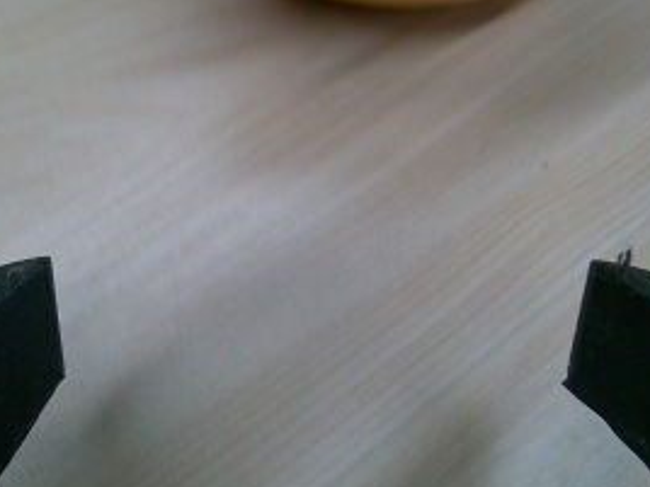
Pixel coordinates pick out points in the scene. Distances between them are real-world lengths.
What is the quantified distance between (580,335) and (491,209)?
0.188 feet

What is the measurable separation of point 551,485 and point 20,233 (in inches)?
5.14

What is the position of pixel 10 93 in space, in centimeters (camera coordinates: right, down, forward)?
(-8.8, -4.2, 13.8)

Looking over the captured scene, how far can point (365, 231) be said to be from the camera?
0.439 feet

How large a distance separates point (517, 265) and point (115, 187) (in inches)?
4.03

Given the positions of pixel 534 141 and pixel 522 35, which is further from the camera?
pixel 522 35

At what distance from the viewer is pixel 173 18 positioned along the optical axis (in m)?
0.160

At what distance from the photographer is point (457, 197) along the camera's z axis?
142 millimetres

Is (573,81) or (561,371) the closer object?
(561,371)

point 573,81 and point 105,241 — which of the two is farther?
point 573,81

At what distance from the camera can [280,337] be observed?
11.8cm

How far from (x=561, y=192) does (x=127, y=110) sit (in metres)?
0.120

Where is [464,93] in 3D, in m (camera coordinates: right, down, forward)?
(0.040, -0.044, 0.160)

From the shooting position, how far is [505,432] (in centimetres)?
11.6

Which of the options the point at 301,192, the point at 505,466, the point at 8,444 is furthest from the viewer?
the point at 301,192

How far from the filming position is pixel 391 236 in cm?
13.4

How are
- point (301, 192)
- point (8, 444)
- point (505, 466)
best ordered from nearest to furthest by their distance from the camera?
point (8, 444), point (505, 466), point (301, 192)

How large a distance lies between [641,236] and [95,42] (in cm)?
16.1

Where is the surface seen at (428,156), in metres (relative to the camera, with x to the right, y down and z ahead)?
(0.027, -0.024, 0.147)

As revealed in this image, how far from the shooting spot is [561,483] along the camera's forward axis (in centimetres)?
11.3

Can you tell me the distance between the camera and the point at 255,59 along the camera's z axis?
0.156 metres

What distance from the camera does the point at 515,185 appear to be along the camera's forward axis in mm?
147

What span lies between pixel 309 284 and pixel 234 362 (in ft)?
0.083
